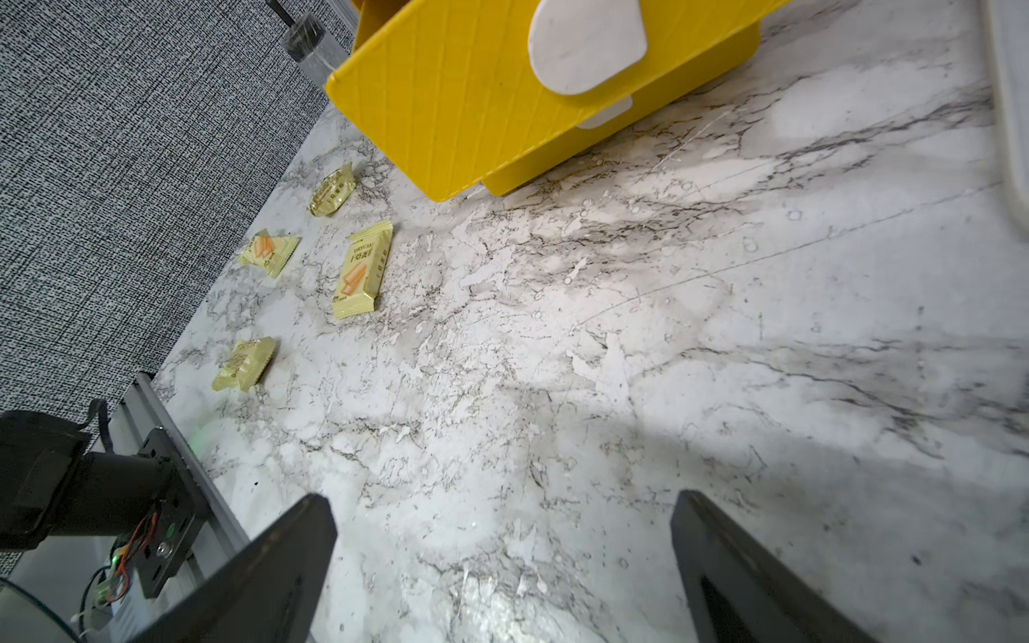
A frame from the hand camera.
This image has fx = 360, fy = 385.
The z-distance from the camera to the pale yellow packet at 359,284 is 13in.
